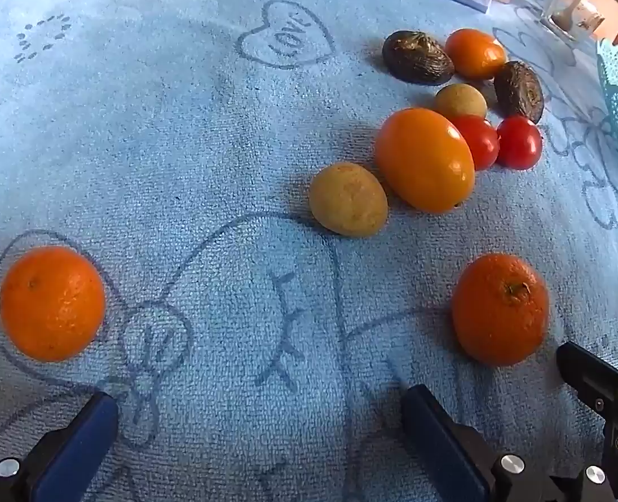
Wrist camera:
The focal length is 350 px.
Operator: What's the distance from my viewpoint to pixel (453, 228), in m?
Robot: Around 0.137 m
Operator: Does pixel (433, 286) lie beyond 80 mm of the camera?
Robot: Yes
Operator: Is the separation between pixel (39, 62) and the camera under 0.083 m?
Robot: No
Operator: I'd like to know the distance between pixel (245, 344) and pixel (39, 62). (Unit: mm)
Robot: Around 228 mm
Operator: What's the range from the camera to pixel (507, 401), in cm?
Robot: Around 10.8 cm
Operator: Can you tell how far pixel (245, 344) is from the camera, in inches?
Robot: Around 4.2 in
